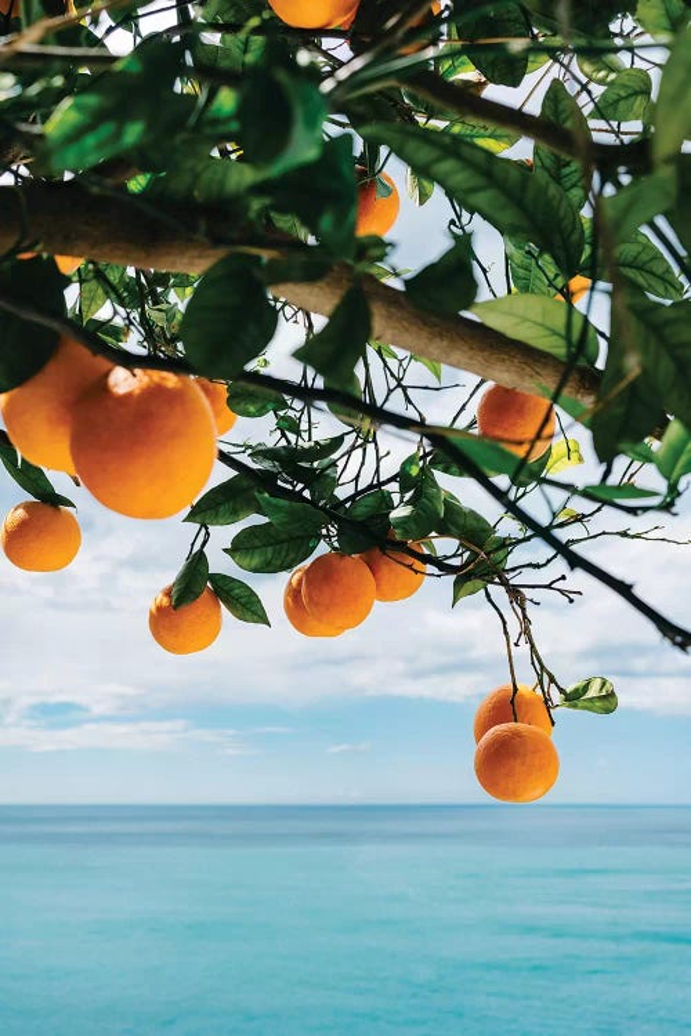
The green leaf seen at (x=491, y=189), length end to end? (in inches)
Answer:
Roughly 4.6 in.
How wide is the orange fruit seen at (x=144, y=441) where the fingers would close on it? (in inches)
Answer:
3.0 in
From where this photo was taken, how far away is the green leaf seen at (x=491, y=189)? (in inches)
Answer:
27.5 in or so.
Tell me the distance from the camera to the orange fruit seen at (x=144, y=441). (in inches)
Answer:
Roughly 28.2 in.
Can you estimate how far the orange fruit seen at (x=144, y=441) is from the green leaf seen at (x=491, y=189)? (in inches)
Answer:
approx 7.9 in
